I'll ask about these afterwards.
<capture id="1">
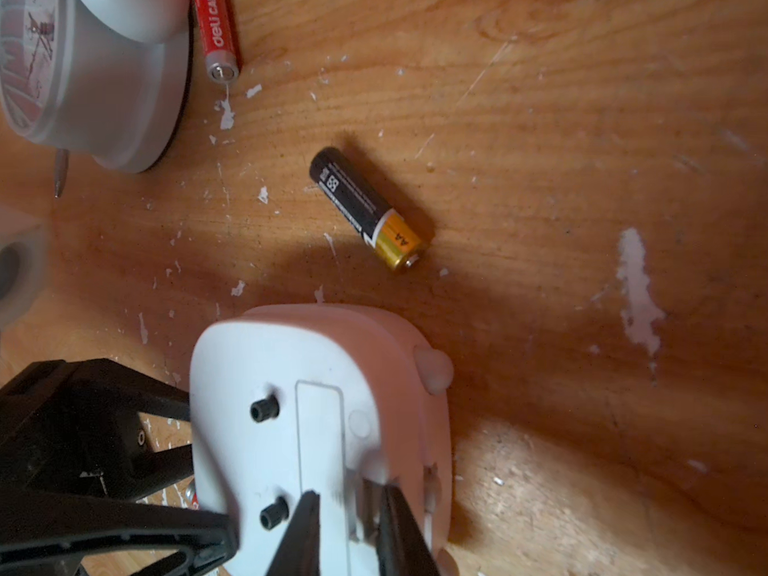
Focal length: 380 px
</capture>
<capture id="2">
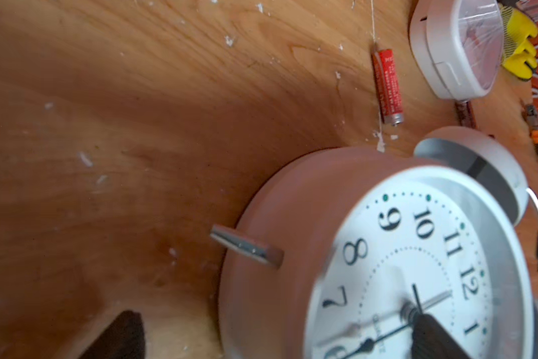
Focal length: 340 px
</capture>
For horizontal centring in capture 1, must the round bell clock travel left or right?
right
